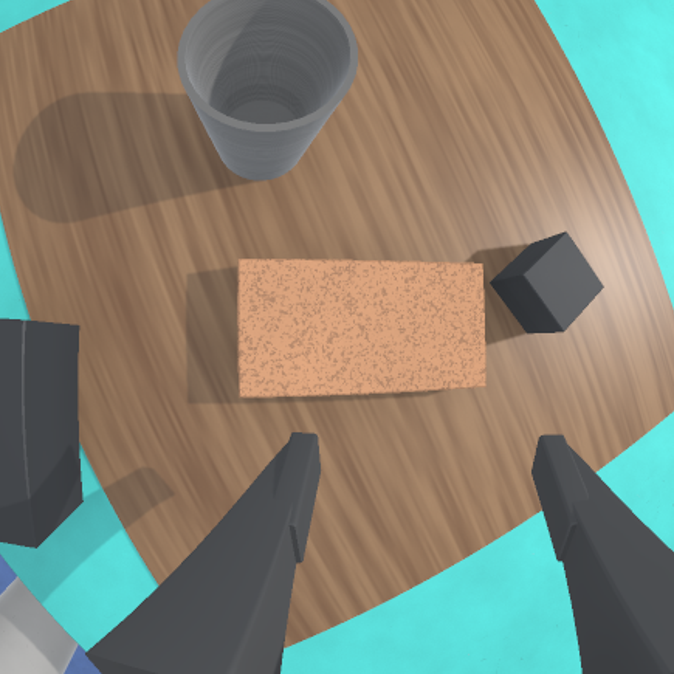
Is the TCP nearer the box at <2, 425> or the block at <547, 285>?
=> block
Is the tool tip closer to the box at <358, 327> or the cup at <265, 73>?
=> box
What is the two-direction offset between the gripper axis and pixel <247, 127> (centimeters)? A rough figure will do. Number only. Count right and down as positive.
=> (-6, -9)
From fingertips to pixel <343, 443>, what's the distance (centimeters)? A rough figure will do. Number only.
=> 11
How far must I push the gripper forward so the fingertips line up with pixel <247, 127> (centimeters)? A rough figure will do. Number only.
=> 5
